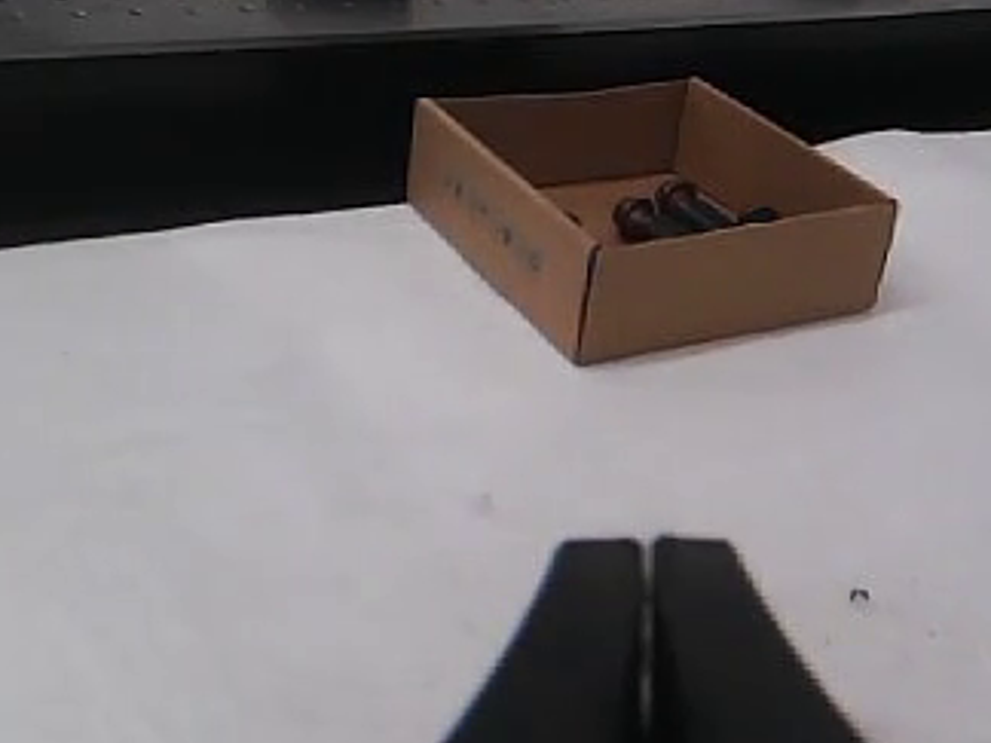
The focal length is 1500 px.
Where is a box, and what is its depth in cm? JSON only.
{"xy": [723, 267], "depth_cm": 57.7}
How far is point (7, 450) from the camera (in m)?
0.460
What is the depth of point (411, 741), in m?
0.375
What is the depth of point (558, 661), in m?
0.094
